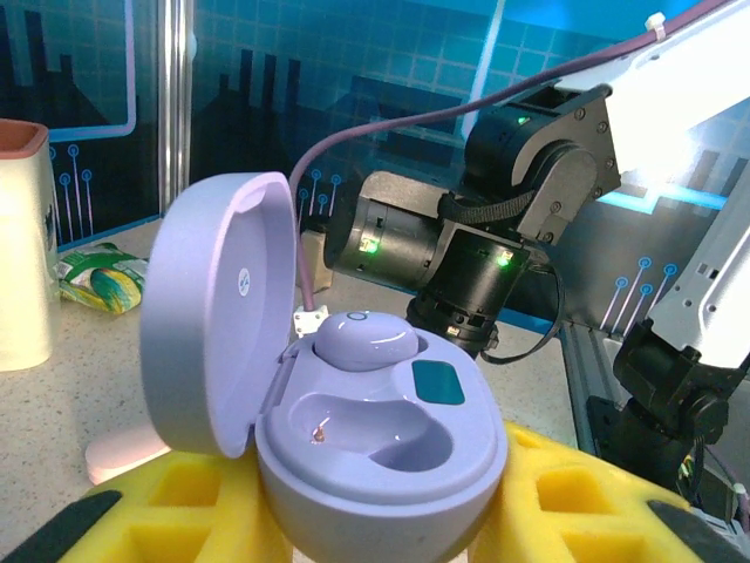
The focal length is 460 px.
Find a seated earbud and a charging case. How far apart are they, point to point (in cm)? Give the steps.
Seated earbud: pixel (366, 340), depth: about 8.1 cm
Charging case: pixel (381, 452), depth: about 6.9 cm
Difference in the image plane: about 1.5 cm
Depth difference = 8.1 - 6.9 = 1.2 cm
Distance = sqrt(difference in the image plane^2 + depth difference^2) = sqrt(1.5^2 + 1.2^2) = 1.9 cm
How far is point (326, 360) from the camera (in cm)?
8.4
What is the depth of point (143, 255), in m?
0.678
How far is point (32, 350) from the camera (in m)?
0.421
